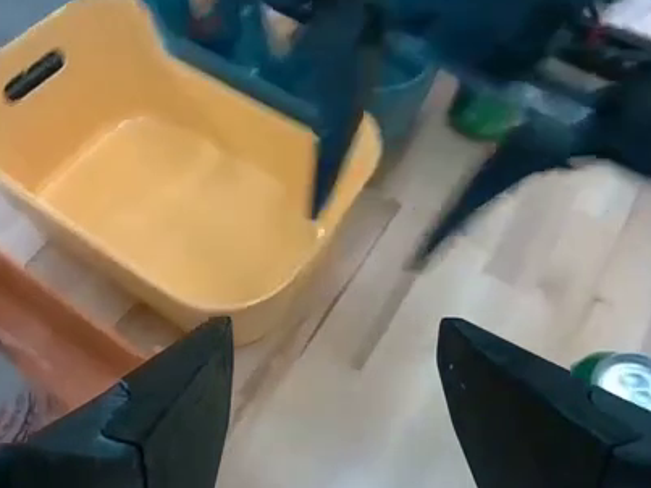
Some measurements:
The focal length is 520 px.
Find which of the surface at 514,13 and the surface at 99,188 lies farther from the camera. the surface at 99,188
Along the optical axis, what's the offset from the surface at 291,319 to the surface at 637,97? approximately -23.2cm
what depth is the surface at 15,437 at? approximately 26.4cm
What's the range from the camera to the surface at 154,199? approximately 44.7cm
